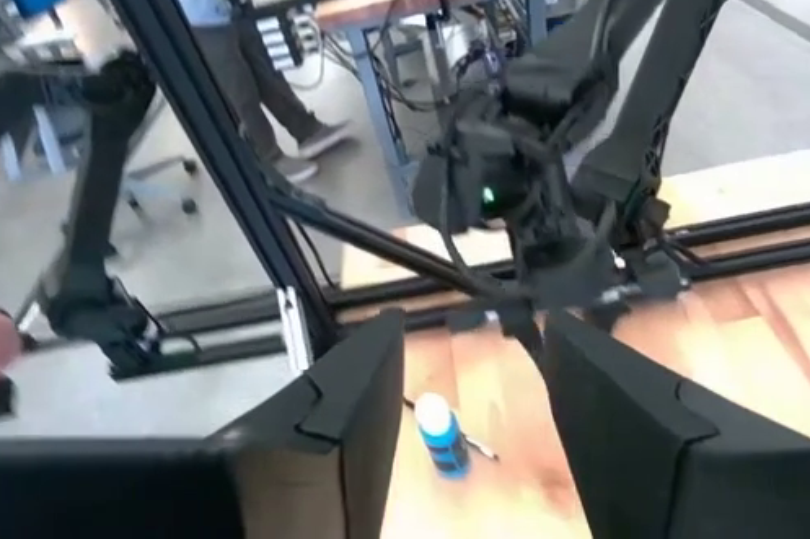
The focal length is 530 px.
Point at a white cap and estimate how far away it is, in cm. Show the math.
Pixel: (434, 414)
Opposite edges: (423, 394), (443, 433)
Span in the image = sqrt((443 - 423)**2 + (433 - 394)**2) = 44 px
True span ~ 3.7 cm
Distance from the camera = focal length * true span / span in the image = 530 * 3.7 / 44 = 44.6 cm
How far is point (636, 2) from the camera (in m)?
0.404
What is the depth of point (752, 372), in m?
0.510
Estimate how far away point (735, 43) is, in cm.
262.1
